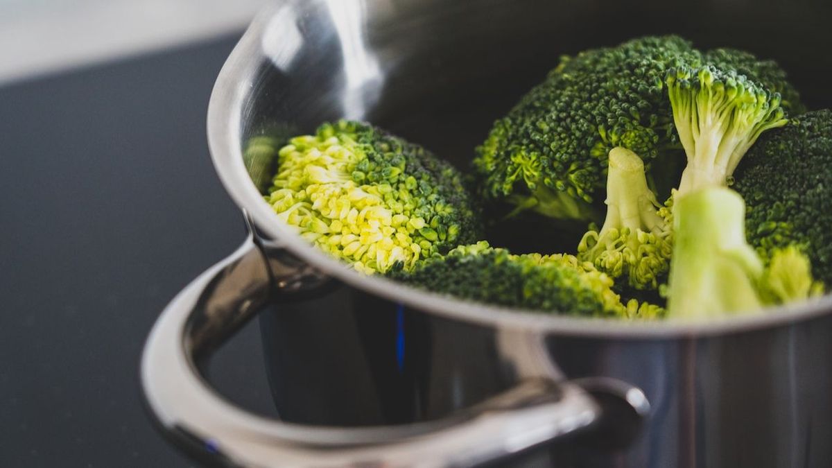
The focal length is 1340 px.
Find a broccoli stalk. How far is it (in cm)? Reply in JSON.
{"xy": [629, 227], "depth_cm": 33.2}
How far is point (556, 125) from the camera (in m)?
0.351
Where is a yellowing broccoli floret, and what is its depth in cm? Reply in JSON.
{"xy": [371, 197], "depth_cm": 33.6}
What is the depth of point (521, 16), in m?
0.397
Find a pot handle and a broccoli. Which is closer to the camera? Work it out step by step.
Pot handle: pixel (320, 444), depth ≈ 25.2 cm
Broccoli: pixel (606, 120), depth ≈ 34.0 cm
Depths: 25.2 < 34.0
Closer to the camera: pot handle
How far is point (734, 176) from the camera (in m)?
0.339
